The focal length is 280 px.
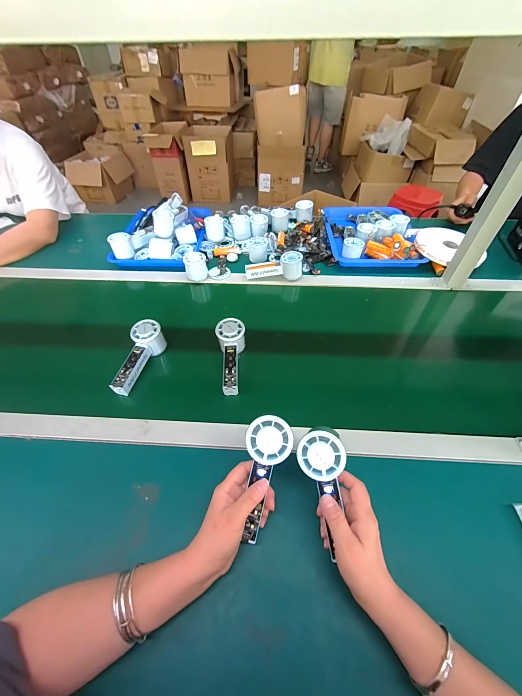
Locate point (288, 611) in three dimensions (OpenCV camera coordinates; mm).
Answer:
(34, 318, 336)

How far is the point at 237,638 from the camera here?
0.319m

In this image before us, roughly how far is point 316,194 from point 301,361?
173.7cm

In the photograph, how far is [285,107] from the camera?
2171 mm

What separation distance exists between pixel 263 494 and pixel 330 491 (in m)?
0.081

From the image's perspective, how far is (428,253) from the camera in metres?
0.751

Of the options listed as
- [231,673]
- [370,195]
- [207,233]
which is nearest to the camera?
[231,673]

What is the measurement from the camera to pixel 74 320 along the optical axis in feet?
3.431

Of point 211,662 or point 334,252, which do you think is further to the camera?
point 334,252

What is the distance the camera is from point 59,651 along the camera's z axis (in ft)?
0.854

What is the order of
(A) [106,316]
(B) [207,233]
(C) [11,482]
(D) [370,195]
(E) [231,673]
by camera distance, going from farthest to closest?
(D) [370,195] > (A) [106,316] > (B) [207,233] > (C) [11,482] > (E) [231,673]

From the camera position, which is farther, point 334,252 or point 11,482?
point 334,252

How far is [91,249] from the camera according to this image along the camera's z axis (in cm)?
87.7

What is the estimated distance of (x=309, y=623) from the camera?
0.330 meters

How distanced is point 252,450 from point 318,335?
1.156ft

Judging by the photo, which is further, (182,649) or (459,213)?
(459,213)

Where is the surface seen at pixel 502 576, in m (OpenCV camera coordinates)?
(0.302, 0.286, 0.349)

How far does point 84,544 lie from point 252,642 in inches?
9.54

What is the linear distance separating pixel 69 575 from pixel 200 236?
80.0 cm

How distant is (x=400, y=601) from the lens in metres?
0.291

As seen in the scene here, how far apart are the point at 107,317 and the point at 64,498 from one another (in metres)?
0.838

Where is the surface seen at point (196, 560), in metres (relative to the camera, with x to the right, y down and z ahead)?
(-0.071, 0.235, 0.308)

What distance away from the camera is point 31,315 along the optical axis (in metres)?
0.953
